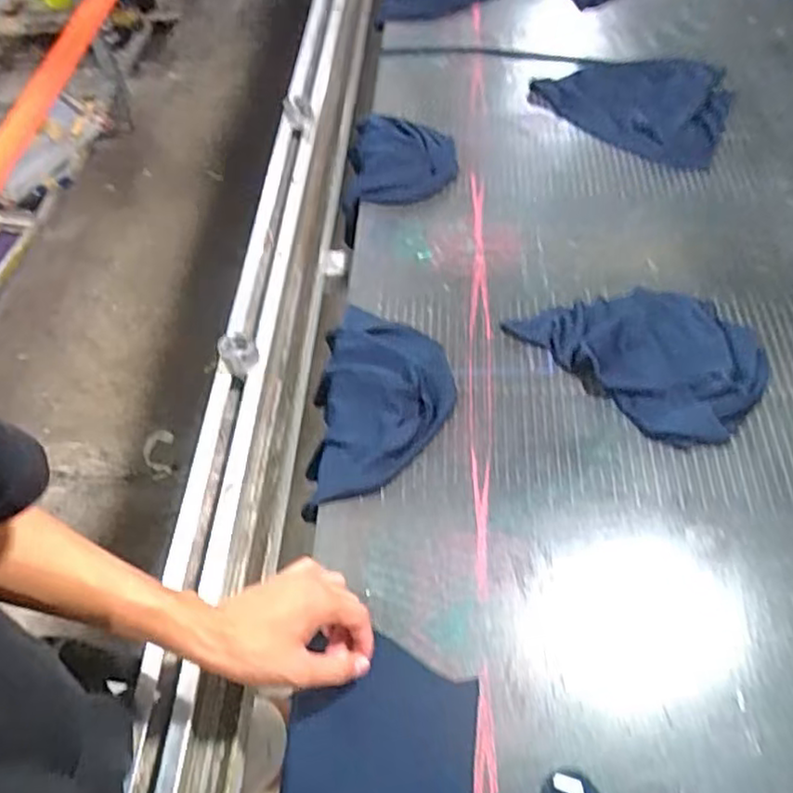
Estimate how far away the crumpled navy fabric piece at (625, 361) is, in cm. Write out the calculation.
Edge pixels: (549, 309), (728, 441)
Real size ≈ 24.0 cm
Size in the image = √((728 − 549)² + (441 − 309)²) = 222 px
Focal length ≈ 680 px
Distance from the camera = focal length × real size / size in the image = 680 × 24.0 / 222 = 73.5 cm
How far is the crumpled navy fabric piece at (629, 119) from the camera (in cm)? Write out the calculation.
Edge pixels: (530, 81), (724, 129)
Real size ≈ 29.9 cm
Size in the image = √((724 − 530)² + (129 − 81)²) = 200 px
Distance from the camera = focal length × real size / size in the image = 680 × 29.9 / 200 = 101.7 cm
